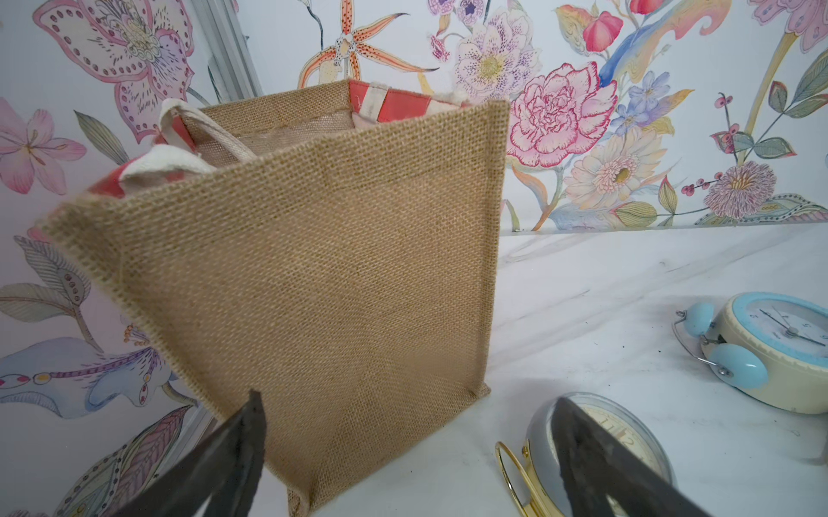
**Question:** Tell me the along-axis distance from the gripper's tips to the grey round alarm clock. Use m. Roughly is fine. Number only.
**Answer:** 0.06

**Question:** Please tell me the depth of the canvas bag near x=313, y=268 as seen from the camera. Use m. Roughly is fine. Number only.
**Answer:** 0.15

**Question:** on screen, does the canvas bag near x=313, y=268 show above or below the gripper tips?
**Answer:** above

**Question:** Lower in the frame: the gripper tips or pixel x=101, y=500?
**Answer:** pixel x=101, y=500

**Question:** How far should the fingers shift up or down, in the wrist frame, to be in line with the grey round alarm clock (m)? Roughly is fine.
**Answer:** down: 0.11

